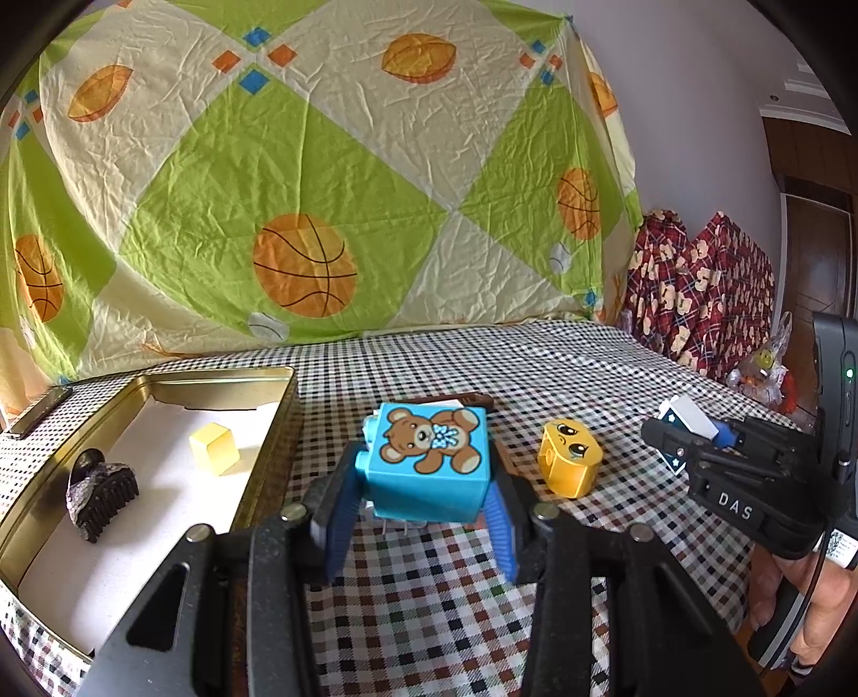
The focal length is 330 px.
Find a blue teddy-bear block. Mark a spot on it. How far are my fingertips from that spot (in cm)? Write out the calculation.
Where the fingertips would meet: at (418, 452), depth: about 13.1 cm
Blue teddy-bear block: at (424, 468), depth: about 9.6 cm
Forward = object depth - fingertip depth = 9.6 - 13.1 = -3.5 cm
Right of the fingertips: about 0.2 cm
Down from the fingertips: about -0.4 cm
Total distance = sqrt(forward^2 + right^2 + down^2) = sqrt((-3.5)^2 + 0.2^2 + (-0.4)^2) = 3.5 cm
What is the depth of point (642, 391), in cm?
35.9
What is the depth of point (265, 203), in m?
0.38
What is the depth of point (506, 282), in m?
0.57
